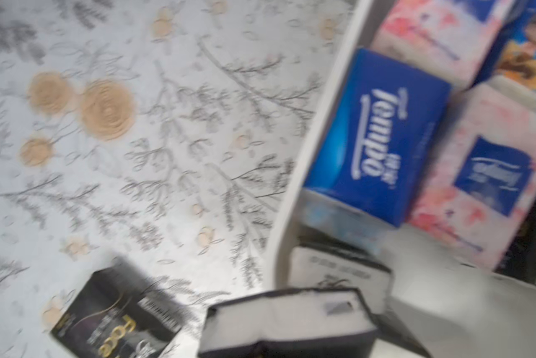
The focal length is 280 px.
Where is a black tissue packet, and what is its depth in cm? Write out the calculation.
Pixel: (118, 325)
Edges: (78, 294), (159, 355)
Span in pixels = √((159 − 78)² + (355 − 294)²) = 101 px
Actual span ≈ 6.0 cm
Distance = focal length × actual span ÷ span in pixels = 280 × 6.0 ÷ 101 = 16.6 cm
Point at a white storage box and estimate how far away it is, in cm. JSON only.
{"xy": [520, 355], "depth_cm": 16.1}
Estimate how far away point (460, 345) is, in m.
0.200
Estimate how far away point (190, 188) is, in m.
0.196
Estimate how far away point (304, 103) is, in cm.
19.8
